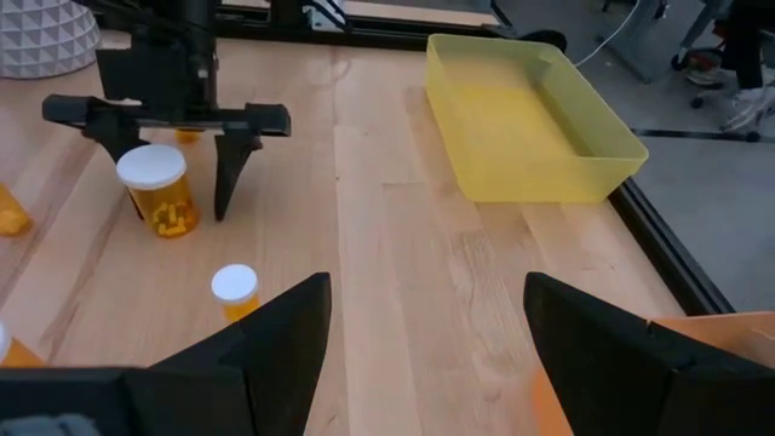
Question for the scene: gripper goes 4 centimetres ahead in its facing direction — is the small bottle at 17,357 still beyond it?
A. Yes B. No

A

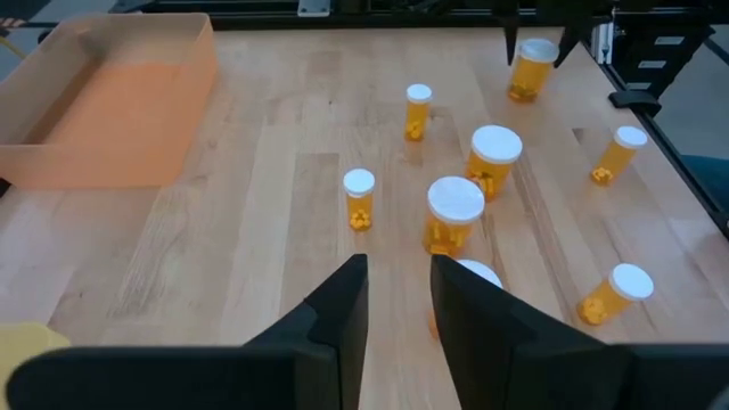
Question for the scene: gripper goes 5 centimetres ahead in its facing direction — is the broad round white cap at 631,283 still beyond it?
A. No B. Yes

B

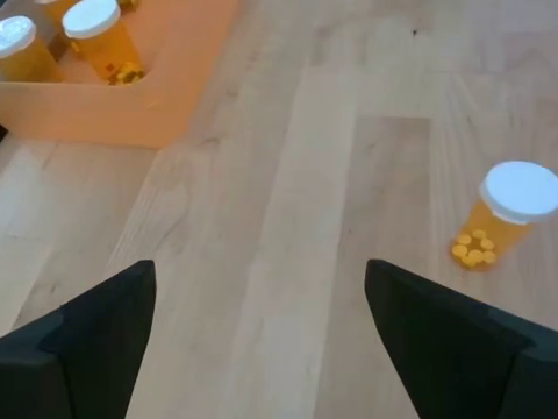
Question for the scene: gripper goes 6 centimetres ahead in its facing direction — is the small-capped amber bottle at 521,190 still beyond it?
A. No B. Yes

A

